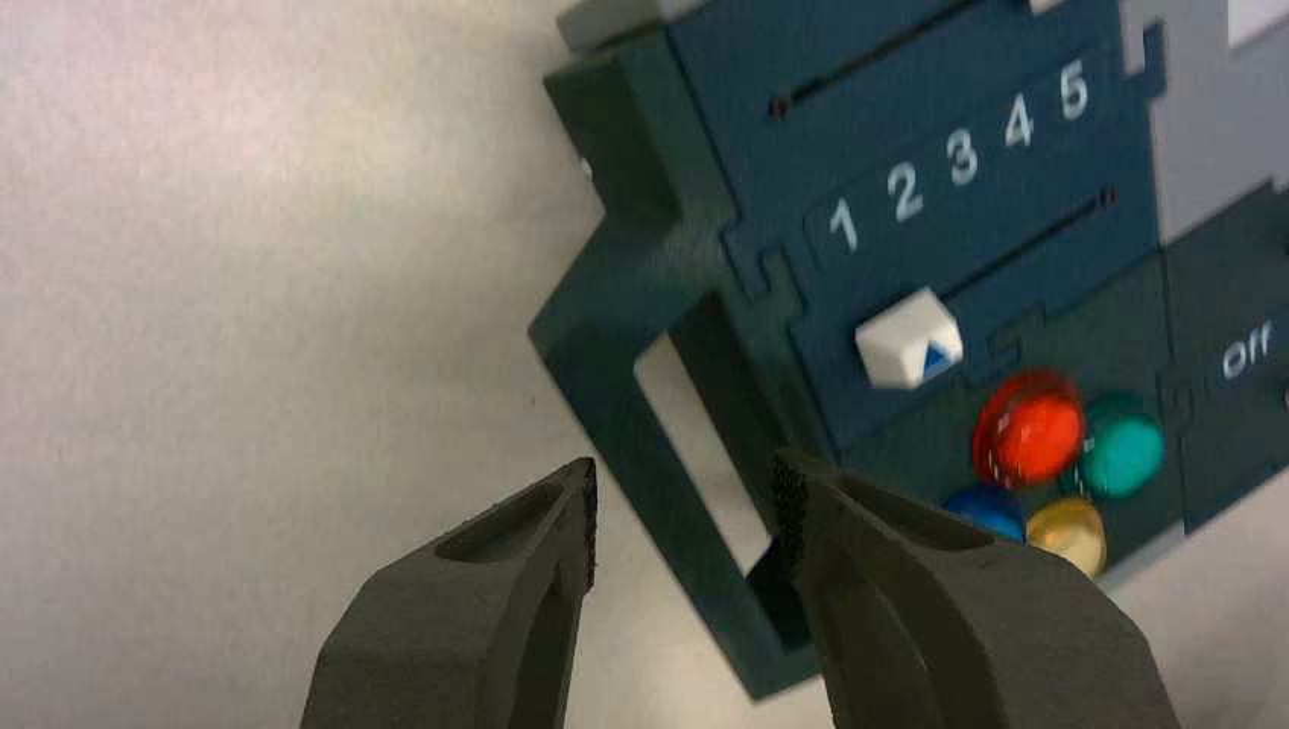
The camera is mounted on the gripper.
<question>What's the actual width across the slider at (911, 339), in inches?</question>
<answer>Close to 0.8 in.</answer>
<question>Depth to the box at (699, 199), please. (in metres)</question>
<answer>Roughly 0.124 m.</answer>
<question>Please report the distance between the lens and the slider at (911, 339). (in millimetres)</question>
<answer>Its depth is about 134 mm.</answer>
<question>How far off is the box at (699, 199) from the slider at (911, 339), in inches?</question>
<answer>About 2.1 in, straight-line.</answer>
